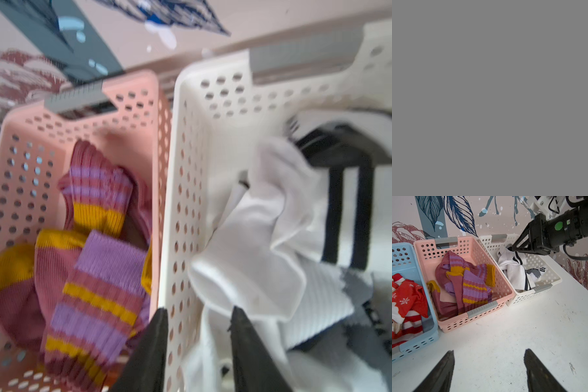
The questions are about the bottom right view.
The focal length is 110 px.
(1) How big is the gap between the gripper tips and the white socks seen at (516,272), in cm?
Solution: 29.7 centimetres
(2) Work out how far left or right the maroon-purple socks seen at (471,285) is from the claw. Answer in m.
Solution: Left 0.051 metres
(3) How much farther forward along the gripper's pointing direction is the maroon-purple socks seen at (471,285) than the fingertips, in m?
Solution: 0.246 metres
